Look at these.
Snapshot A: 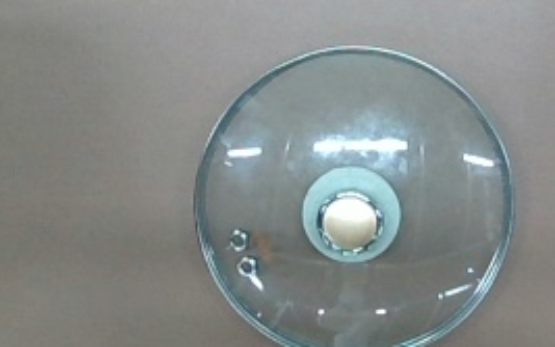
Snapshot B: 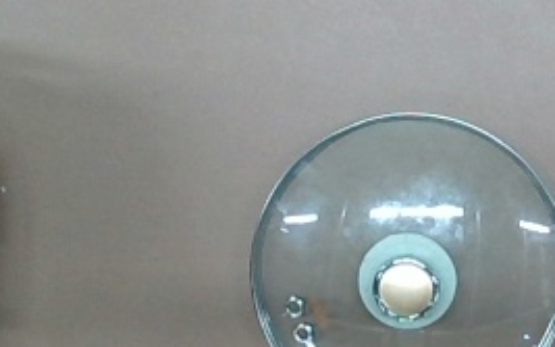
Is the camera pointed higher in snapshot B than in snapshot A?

yes

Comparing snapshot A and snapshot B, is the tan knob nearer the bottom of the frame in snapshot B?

yes

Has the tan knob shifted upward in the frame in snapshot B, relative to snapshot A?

no

